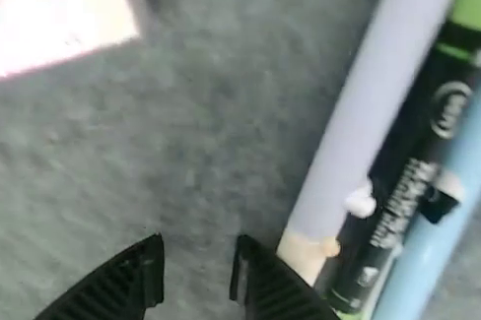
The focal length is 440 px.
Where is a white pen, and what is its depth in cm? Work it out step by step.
Pixel: (371, 131)
Endpoints: (340, 93), (395, 115)
Apparent size = √((395 - 340)² + (115 - 93)²) = 59 px
True size ≈ 1.2 cm
Depth = focal length × true size / apparent size = 440 × 1.2 / 59 = 8.9 cm
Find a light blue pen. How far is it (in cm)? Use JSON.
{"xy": [459, 221], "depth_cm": 10.2}
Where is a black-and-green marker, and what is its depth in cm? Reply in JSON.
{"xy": [430, 141], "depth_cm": 9.4}
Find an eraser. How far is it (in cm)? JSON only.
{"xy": [7, 29], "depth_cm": 8.4}
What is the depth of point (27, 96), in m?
0.106
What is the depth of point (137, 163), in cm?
11.3
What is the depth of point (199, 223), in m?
0.121
